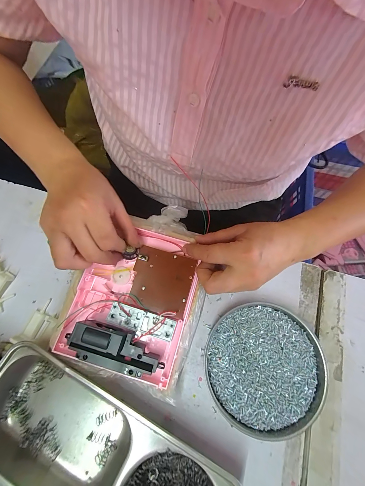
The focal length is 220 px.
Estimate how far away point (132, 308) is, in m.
0.23
